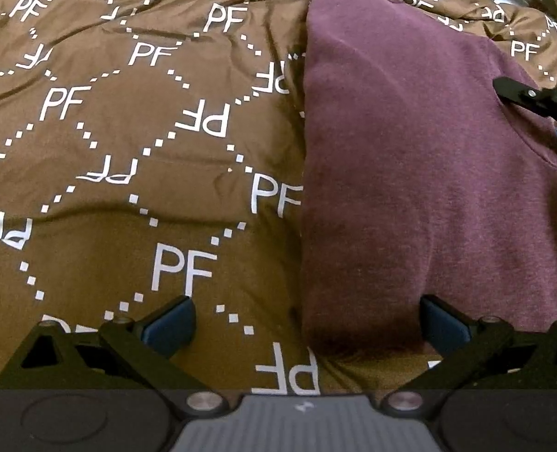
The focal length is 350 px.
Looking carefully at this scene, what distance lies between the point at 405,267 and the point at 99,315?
0.458 ft

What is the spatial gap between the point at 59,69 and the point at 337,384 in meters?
0.267

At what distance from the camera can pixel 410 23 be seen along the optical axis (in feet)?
0.707

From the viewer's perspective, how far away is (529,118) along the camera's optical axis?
195 millimetres

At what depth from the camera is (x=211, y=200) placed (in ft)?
0.603

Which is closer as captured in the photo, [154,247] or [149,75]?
[154,247]

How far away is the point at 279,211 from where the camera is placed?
19.3cm

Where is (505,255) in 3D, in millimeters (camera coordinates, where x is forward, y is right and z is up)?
(152, 120, -17)

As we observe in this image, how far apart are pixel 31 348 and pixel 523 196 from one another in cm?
24.3

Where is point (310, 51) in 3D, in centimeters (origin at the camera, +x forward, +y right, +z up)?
(20.6, 2.0, 11.7)

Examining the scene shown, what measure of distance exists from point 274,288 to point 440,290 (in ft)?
0.268

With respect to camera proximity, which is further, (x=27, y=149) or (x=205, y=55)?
(x=205, y=55)

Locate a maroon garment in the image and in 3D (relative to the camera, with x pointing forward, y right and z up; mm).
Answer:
[418, 175], at (160, 70, 25)

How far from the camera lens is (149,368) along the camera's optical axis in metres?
0.074

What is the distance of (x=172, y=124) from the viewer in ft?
0.643

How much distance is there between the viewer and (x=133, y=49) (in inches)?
8.31

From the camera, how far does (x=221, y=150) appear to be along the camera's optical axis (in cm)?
19.9

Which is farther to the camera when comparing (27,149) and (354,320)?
(27,149)
